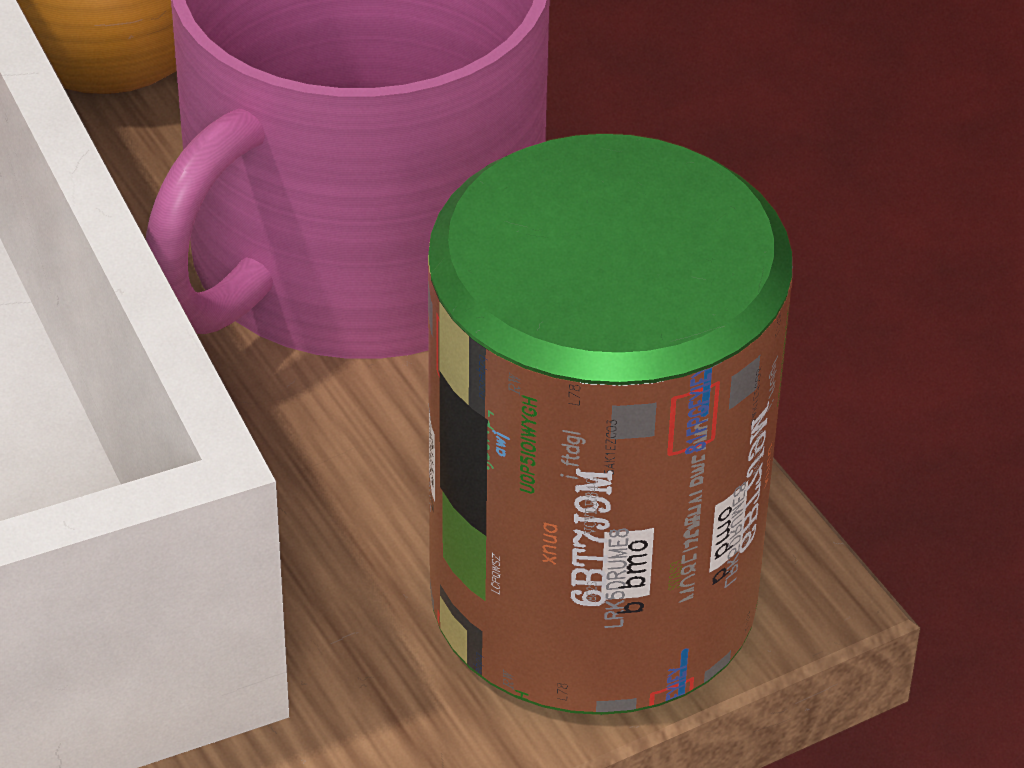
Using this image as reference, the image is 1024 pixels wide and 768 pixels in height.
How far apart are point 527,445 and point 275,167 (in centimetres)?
13.1

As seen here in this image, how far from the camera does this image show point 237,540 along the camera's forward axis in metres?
0.63

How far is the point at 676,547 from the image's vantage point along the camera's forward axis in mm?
637

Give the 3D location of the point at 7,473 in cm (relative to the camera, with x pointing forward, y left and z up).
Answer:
(72.1, 11.8, -2.1)

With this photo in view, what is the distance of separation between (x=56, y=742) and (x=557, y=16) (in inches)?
58.17

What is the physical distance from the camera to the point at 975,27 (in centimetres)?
208.1

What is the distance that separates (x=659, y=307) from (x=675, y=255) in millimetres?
16

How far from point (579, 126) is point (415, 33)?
121.5 cm

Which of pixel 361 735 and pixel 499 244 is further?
pixel 361 735

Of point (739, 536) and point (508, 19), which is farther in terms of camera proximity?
point (508, 19)

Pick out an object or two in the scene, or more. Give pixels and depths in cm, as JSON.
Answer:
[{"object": "can", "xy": [602, 418], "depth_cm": 60.6}]

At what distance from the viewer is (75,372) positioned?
2.406 ft

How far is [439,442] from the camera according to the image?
0.65 m

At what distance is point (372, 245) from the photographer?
72.8 centimetres

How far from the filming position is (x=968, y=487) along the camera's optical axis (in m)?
1.78

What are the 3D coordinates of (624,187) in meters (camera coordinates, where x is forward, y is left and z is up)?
(0.634, -0.023, 0.040)

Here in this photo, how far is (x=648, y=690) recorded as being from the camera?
0.67 metres
